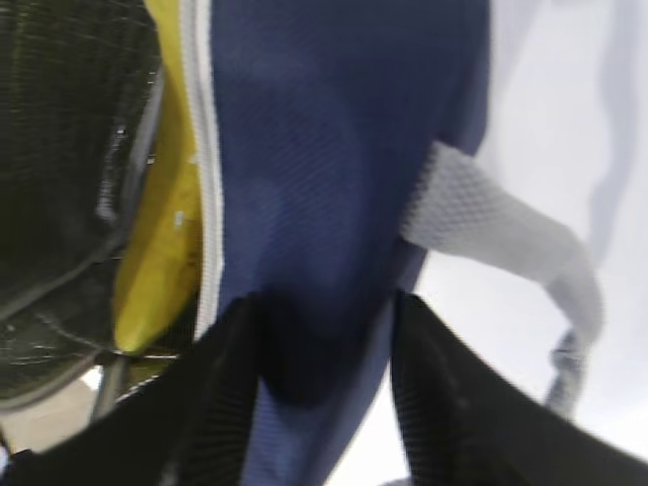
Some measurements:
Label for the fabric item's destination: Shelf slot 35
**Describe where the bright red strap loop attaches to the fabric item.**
The strap loop is grey, not red, and it attaches to the right edge of the fabric item.

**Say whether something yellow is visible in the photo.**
Yes, there is something yellow toward the left side of the photo.

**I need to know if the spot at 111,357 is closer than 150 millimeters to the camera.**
no

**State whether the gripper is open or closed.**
Open, with its fingers apart

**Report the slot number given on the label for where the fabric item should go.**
The label gives shelf slot 35.

